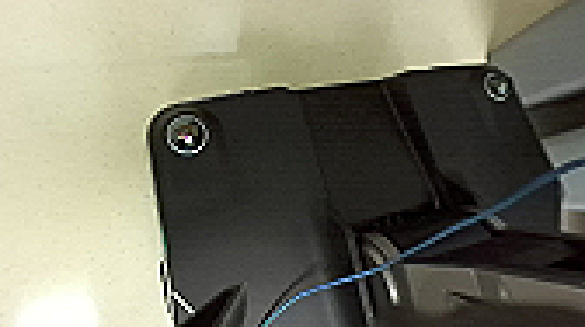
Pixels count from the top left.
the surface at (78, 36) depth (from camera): 71 cm.
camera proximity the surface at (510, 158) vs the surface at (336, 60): The surface at (510, 158).
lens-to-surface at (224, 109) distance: 46 cm.
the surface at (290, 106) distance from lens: 48 cm.
